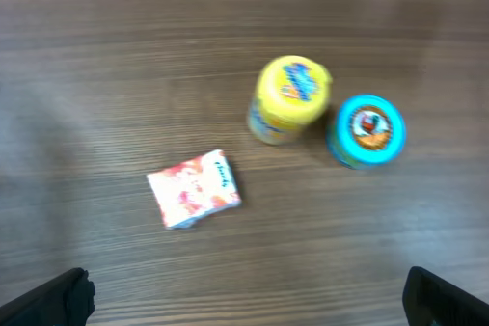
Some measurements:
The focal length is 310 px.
A grasp on the container at (291, 95) requires a jaw opening of about 2 inches.
The depth of the container at (291, 95) is 10 inches.
Edge to edge, the blue can spans 3 inches.
The distance from the camera to the blue can is 12 inches.
